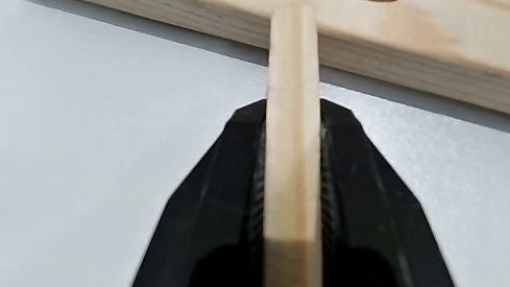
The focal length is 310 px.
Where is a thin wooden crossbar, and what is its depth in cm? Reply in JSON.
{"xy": [293, 79], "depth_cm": 7.6}
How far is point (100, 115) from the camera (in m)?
0.105
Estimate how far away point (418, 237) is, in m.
0.055
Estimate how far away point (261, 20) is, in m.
0.098
